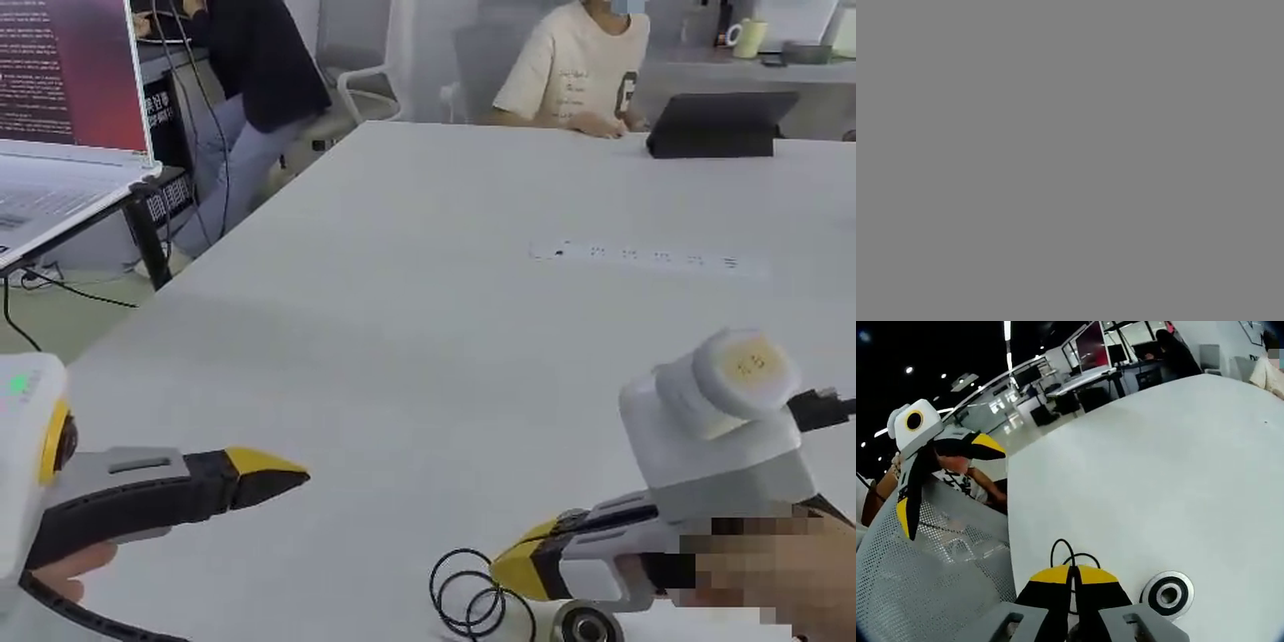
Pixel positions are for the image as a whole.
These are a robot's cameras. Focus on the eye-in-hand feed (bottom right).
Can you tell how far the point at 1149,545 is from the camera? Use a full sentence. The camera sees the point at 1149,545 at a depth of 13.5 centimetres.
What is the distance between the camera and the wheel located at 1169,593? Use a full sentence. From where the picture was taken, the wheel located at 1169,593 is about 8.1 centimetres away.
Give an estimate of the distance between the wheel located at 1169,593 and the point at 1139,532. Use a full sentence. Measured point to point, the wheel located at 1169,593 and the point at 1139,532 are 7.5 centimetres apart.
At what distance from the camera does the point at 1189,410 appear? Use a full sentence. The point at 1189,410 has a depth from the camera of 29.3 centimetres.
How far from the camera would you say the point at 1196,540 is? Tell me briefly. The point at 1196,540 is at a depth of 11.3 centimetres.
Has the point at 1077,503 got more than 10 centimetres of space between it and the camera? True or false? True
